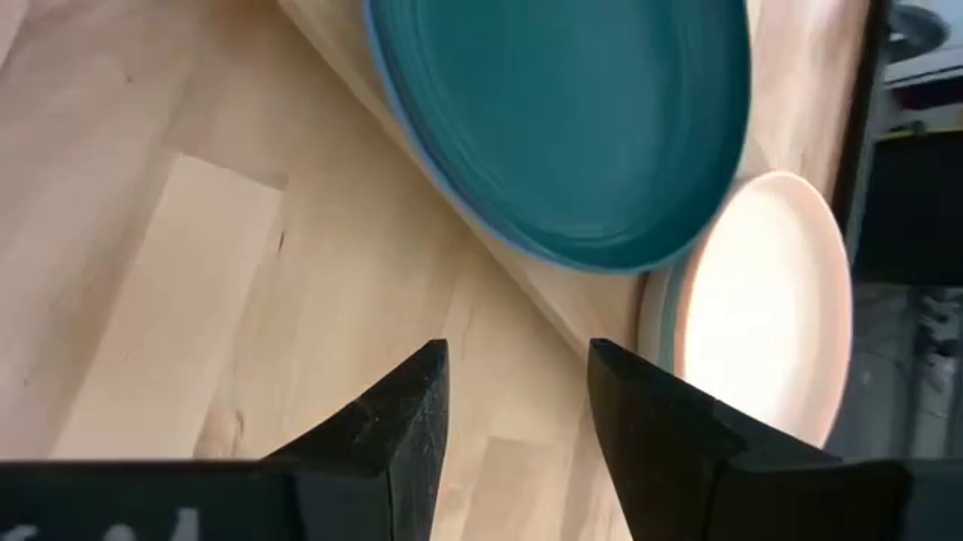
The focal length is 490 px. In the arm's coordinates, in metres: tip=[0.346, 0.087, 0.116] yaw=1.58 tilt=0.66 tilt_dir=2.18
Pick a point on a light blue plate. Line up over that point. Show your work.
Light blue plate: pixel (560, 117)
Going straight down, the gripper lands at: (348, 312)
Error right in the image ≈ 0.068 m
Error up in the image ≈ 0.082 m
Image right, in the arm's axes = (cos(yaw), sin(yaw)) = (cos(1.58), sin(1.58)) = (-0.009, 1.000)
Image up, in the arm's axes = (-sin(yaw), cos(yaw)) = (-1.000, -0.009)
Move = error right × image right + error up × image up = 0.068 × (-0.009, 1.000) + 0.082 × (-1.000, -0.009) = (-0.083, 0.067) m
Goal = tip + move = (0.346, 0.087) + (-0.083, 0.067) = (0.263, 0.154) m
Distance to move = √((-0.083)² + 0.067²) = 0.107 m
Lined up already (within 0.02 m)? 0.107 ≥ 0.02, so no
